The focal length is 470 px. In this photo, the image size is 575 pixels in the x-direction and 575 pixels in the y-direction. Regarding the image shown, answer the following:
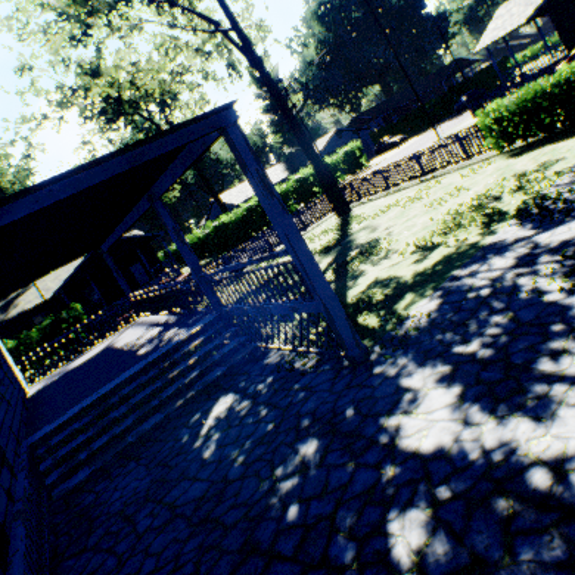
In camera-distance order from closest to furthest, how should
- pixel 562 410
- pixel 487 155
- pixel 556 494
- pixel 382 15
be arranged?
pixel 556 494 → pixel 562 410 → pixel 487 155 → pixel 382 15

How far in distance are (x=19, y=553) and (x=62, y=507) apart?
154 inches

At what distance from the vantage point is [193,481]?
7.09 metres

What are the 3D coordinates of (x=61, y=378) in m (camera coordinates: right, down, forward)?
(-7.59, 2.92, 16.34)

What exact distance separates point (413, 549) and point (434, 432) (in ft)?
4.44

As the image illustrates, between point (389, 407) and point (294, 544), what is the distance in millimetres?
1945

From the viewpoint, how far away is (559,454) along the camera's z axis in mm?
4101

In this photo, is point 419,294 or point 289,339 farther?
point 289,339

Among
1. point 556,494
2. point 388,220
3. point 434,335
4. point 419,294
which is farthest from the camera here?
point 388,220

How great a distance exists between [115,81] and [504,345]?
49.9 meters

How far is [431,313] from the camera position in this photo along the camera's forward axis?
309 inches

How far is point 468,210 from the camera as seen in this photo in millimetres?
12157

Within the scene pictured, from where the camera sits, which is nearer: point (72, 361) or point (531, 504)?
point (531, 504)

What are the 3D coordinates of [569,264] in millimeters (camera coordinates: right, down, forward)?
(4052, -368, 6815)

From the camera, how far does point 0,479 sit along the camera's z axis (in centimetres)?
674

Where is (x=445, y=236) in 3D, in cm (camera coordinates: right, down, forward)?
(372, -125, 1103)

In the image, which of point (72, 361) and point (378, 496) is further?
point (72, 361)

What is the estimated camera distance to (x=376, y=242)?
14.6m

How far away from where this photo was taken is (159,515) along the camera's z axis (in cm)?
676

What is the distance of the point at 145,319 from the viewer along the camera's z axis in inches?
757

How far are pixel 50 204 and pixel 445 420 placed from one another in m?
5.19

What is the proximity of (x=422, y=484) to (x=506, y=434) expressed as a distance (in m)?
0.91

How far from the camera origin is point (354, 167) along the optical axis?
48510mm
